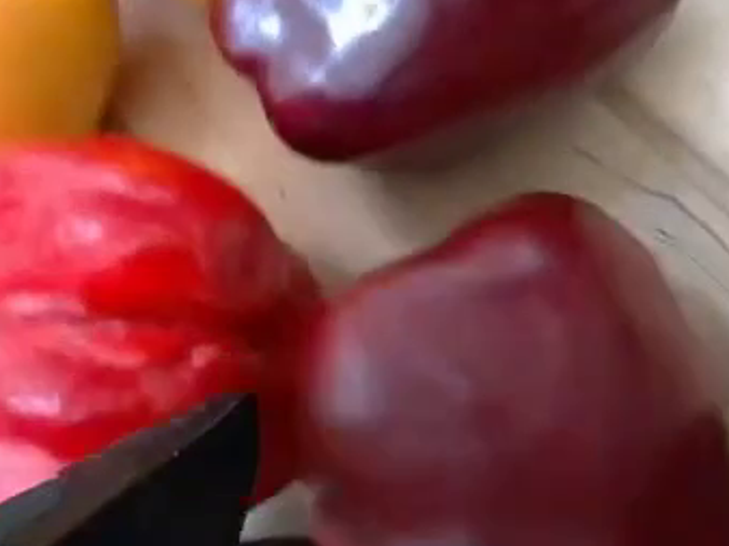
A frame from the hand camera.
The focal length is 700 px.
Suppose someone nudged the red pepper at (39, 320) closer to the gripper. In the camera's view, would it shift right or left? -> right
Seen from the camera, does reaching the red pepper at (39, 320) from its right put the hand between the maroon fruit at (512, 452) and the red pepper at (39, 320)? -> yes
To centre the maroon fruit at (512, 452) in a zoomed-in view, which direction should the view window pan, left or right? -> right
